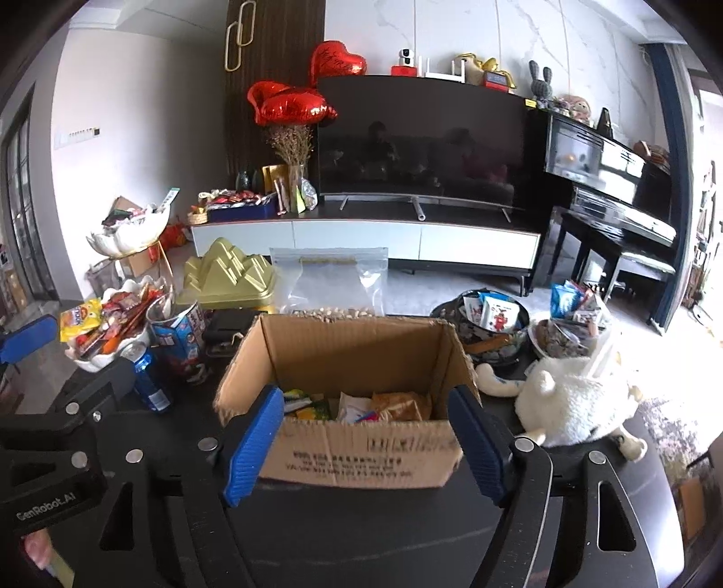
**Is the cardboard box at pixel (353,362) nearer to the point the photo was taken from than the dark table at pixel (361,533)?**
no

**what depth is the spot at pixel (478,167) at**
134.5cm

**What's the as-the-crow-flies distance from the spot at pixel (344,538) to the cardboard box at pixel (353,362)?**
22.5cm

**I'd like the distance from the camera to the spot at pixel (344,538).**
23.4cm

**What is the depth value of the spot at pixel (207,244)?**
139.1cm

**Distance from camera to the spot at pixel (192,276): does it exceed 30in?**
no

